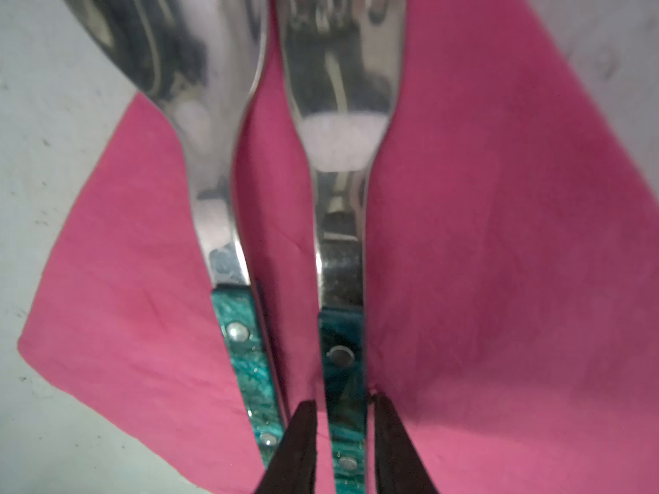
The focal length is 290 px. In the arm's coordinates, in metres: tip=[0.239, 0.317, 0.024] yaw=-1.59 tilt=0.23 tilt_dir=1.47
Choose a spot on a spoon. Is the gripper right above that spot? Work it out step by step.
Spoon: at (221, 213)
Spot straight below the gripper: (338, 413)
Gap right in the image ≈ -0.026 m
Gap up in the image ≈ 0.064 m
Image right, in the arm's axes = (cos(yaw), sin(yaw)) = (cos(-1.59), sin(-1.59)) = (-0.019, -1.000)
Image up, in the arm's axes = (-sin(yaw), cos(yaw)) = (1.000, -0.019)
Move = gap right · image right + gap up · image up = -0.026 · (-0.019, -1.000) + 0.064 · (1.000, -0.019) = (0.064, 0.025) m
Goal = tip + move = (0.239, 0.317) + (0.064, 0.025) = (0.303, 0.342) m
Length of the move = √(0.064² + 0.025²) = 0.069 m
Lined up (within 0.02 m)? 0.069 ≥ 0.02, so no
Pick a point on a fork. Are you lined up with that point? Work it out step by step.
Fork: at (342, 267)
Spot straight below the gripper: (338, 413)
Gap right in the image ≈ 0.002 m
Gap up in the image ≈ 0.053 m
Image right, in the arm's axes = (cos(yaw), sin(yaw)) = (cos(-1.59), sin(-1.59)) = (-0.019, -1.000)
Image up, in the arm's axes = (-sin(yaw), cos(yaw)) = (1.000, -0.019)
Move = gap right · image right + gap up · image up = 0.002 · (-0.019, -1.000) + 0.053 · (1.000, -0.019) = (0.053, -0.003) m
Goal = tip + move = (0.239, 0.317) + (0.053, -0.003) = (0.292, 0.314) m
Length of the move = √(0.053² + (-0.003)²) = 0.053 m
Lined up (within 0.02 m)? 0.053 ≥ 0.02, so no
